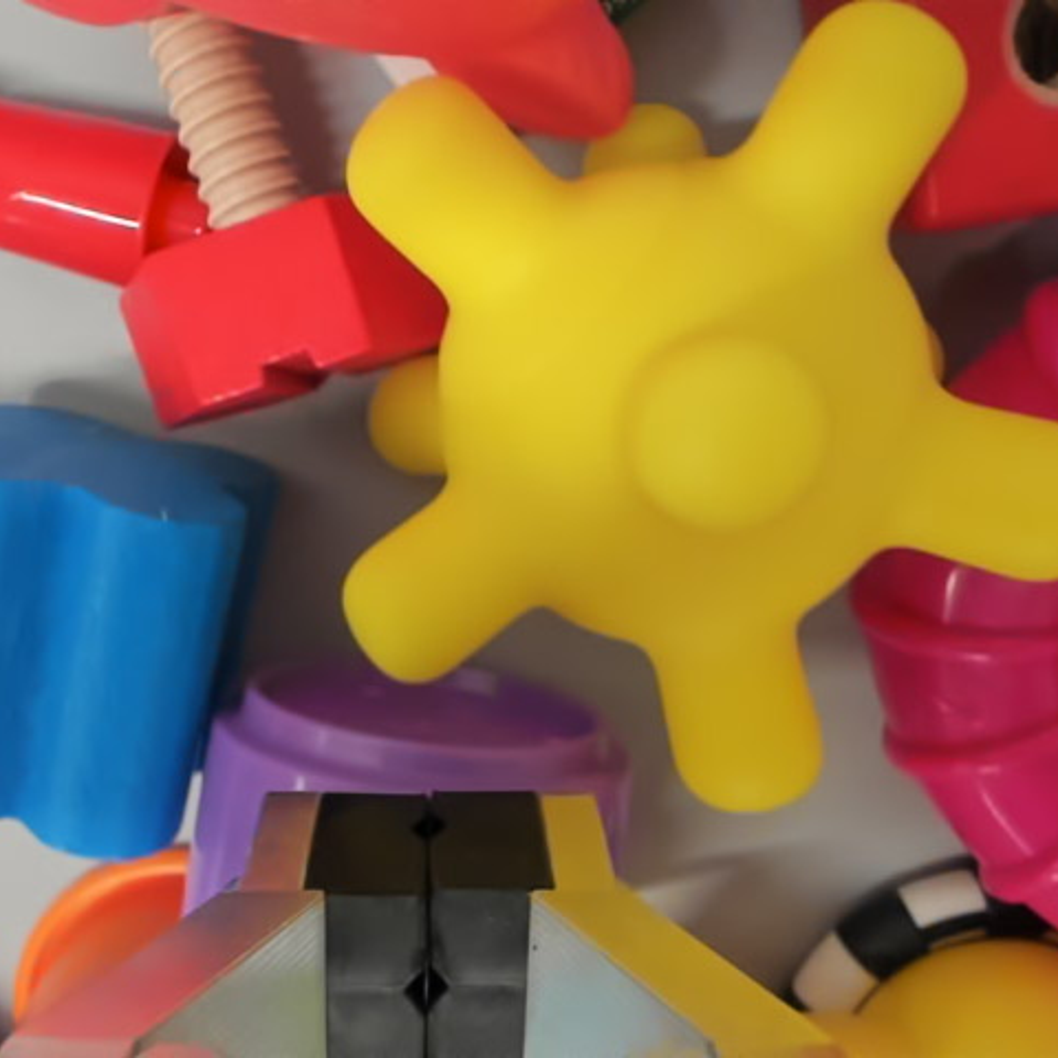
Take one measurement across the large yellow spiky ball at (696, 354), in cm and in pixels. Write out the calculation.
Real size ≈ 7.5 cm
Edges: (653, 107), (777, 804)
Size in pixels = √((777 - 653)² + (804 - 107)²) = 708 px
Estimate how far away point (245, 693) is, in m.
0.122
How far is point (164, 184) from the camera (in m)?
0.124
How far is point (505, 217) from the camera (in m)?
0.096
